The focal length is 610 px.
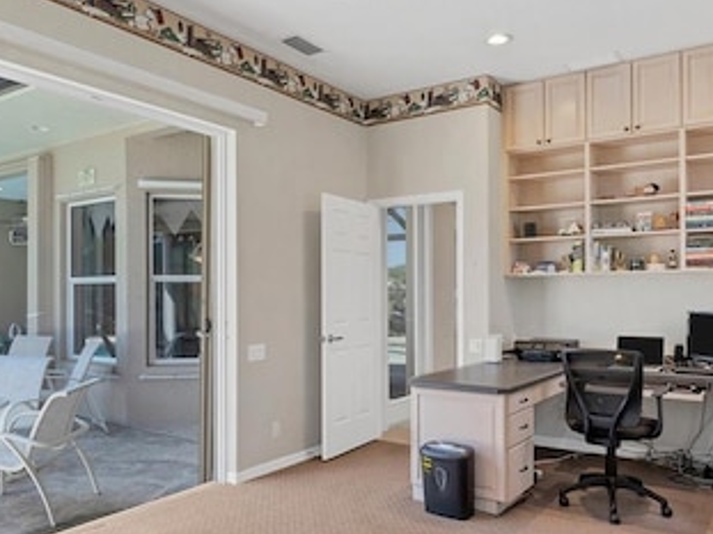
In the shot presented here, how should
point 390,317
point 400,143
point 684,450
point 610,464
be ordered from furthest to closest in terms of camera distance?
point 390,317
point 400,143
point 684,450
point 610,464

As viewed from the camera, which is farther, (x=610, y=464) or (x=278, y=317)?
(x=278, y=317)

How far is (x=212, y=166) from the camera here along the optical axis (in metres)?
4.46

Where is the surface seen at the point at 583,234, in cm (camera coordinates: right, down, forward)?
(179, -24, 472)

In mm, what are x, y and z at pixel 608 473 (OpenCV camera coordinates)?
(1524, 1243, 3552)

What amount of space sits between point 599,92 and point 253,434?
144 inches

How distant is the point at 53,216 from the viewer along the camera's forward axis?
19.9ft

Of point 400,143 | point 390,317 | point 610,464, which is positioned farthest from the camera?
point 390,317

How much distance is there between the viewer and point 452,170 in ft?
16.6

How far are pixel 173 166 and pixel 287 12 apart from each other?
2.42m

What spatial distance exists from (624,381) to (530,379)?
55 cm

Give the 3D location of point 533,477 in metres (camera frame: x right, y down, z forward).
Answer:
(1.13, 1.34, 3.78)

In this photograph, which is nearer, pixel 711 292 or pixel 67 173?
pixel 711 292

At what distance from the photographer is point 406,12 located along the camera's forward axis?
3848 mm

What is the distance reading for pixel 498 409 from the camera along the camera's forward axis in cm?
351

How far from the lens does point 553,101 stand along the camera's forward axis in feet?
16.0

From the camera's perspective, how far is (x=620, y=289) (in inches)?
188

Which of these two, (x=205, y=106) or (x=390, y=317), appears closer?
(x=205, y=106)

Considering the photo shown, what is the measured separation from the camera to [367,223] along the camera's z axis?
5409 mm

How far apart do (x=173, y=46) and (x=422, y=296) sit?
12.0 ft

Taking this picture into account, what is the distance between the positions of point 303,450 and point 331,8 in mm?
3208

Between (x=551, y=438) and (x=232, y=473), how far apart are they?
2.62 meters

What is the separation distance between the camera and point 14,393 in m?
4.32
